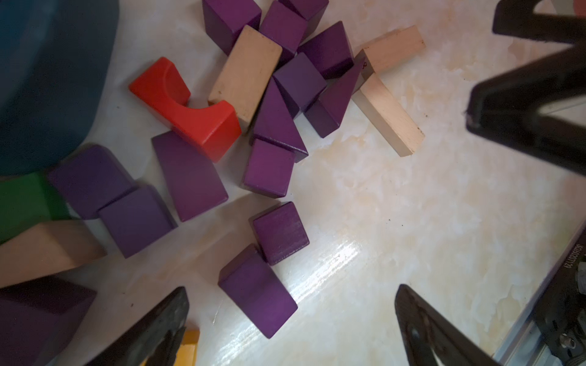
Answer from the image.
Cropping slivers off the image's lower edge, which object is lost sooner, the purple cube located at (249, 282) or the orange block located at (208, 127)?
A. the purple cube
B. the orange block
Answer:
A. the purple cube
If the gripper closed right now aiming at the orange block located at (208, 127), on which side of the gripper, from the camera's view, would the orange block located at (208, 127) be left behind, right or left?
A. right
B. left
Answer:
B. left
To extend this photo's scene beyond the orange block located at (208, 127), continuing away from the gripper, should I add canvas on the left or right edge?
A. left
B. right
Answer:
A. left
